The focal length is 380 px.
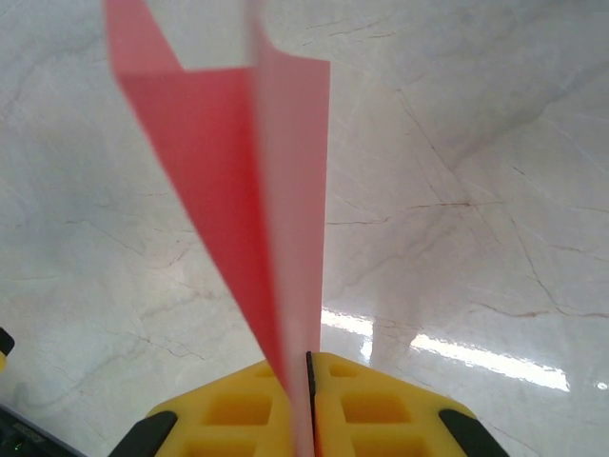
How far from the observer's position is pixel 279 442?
0.05 m

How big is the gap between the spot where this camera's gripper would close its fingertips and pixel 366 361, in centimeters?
11.6

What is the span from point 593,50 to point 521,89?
0.02m

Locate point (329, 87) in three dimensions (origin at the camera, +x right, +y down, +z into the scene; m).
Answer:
(0.014, -0.068, 0.178)

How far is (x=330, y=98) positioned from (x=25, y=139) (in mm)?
263

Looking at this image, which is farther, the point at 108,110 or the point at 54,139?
the point at 54,139

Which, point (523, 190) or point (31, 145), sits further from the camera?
point (31, 145)

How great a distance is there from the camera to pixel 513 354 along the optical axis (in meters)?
0.17

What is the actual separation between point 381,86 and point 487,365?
136mm

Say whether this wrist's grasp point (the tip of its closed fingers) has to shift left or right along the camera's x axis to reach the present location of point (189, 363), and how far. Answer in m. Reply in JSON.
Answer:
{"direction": "left", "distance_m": 0.079}

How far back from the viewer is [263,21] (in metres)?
0.19

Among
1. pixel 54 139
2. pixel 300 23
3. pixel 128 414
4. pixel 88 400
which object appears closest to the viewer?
pixel 300 23

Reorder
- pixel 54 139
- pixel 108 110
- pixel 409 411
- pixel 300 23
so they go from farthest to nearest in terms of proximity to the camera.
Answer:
pixel 54 139, pixel 108 110, pixel 300 23, pixel 409 411

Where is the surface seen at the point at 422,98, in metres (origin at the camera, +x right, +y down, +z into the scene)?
(0.053, -0.057, 0.160)

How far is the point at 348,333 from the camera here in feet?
0.66

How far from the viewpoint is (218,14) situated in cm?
19.6

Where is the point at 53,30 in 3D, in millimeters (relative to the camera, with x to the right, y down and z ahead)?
(-170, -137, 256)

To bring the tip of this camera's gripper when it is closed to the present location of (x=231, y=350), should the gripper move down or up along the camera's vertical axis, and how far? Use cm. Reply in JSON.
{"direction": "down", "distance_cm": 4.3}

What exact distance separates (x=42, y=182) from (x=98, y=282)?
93 millimetres

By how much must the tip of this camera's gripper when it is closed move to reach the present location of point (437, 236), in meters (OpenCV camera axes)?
(0.061, -0.032, 0.077)

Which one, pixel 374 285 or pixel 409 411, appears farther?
pixel 374 285

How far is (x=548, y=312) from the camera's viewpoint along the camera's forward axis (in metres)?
0.15

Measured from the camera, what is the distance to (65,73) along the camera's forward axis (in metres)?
0.26

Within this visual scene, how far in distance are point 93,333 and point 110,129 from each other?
17.0 centimetres

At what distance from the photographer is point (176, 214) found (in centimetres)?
23.9

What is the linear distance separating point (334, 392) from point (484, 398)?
0.466 ft

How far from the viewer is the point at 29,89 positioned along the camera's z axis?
0.28 meters
